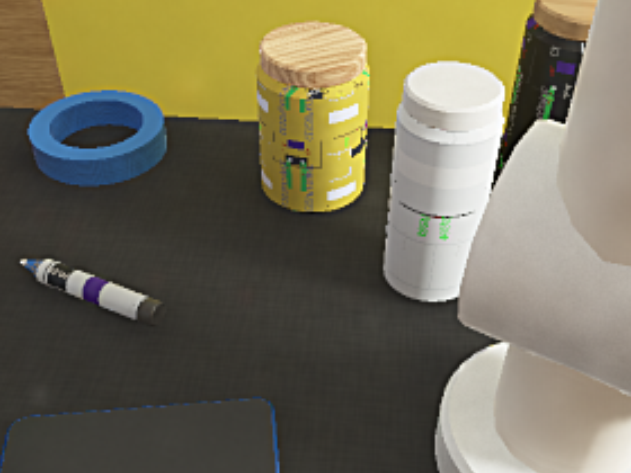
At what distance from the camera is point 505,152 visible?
61.9 centimetres

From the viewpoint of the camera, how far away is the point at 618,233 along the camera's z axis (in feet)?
0.925

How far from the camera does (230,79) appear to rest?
1.053 m

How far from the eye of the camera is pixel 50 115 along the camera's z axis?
661 millimetres

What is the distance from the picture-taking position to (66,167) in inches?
24.29

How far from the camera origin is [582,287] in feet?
0.966

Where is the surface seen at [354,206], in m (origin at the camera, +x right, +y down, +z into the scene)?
(0.031, -0.022, 0.607)

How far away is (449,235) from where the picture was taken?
1.576ft

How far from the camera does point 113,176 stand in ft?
2.050

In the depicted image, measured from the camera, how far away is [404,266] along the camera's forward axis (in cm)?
50.6

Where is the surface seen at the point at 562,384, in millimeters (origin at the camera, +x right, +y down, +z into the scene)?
(109, 66, 338)
